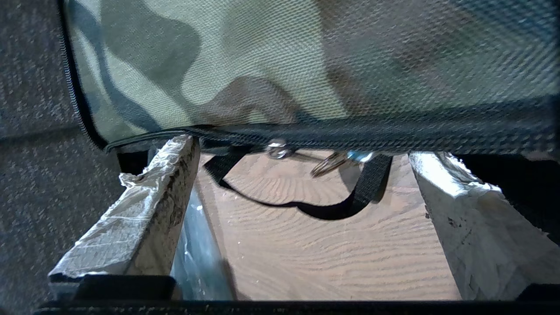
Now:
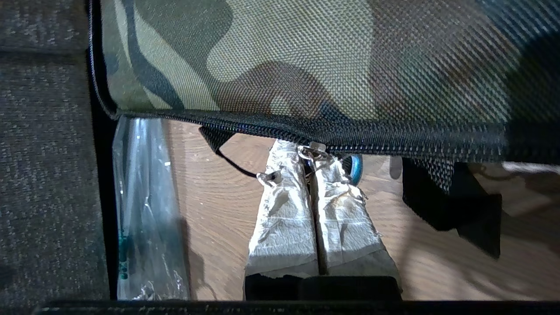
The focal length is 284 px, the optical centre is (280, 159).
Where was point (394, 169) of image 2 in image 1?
hidden
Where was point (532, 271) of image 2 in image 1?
out of view
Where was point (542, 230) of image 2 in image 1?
out of view
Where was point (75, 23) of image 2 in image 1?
hidden
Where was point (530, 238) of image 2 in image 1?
out of view
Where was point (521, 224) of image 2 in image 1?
out of view
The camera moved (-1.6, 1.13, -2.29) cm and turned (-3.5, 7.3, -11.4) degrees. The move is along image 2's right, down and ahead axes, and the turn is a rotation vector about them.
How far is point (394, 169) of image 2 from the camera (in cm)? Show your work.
In image 1: hidden, so can't triangulate
Estimated depth: about 27.0 cm
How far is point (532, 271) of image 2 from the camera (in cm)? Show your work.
In image 1: out of view, so can't triangulate
Estimated depth: about 21.0 cm
